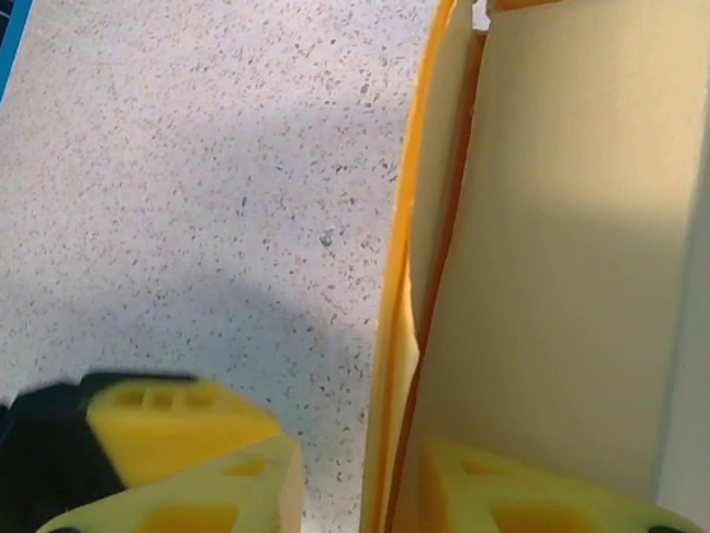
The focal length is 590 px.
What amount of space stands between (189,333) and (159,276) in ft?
0.157

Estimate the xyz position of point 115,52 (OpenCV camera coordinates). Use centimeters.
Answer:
(-17.9, -16.1, 43.6)

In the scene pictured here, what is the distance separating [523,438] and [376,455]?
0.069 ft

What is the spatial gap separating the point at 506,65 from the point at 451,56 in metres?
0.014

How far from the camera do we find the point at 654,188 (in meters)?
0.082

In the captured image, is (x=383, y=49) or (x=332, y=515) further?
(x=383, y=49)

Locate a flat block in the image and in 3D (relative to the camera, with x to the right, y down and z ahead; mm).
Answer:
(592, 256), at (34, -1, 85)

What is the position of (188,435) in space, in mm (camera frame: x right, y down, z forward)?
(-54, 55, 193)

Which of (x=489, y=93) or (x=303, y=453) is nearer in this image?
(x=489, y=93)

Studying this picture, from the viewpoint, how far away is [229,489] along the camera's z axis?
0.074 metres

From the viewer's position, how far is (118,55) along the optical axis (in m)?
0.431

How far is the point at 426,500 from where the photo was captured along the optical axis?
0.087 metres

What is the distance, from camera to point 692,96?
0.081 meters

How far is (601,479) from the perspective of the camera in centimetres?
7.9

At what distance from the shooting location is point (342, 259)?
25.7cm

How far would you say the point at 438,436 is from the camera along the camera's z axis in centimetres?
9.1

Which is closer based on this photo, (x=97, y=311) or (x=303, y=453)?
(x=303, y=453)

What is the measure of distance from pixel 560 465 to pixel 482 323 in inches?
0.89
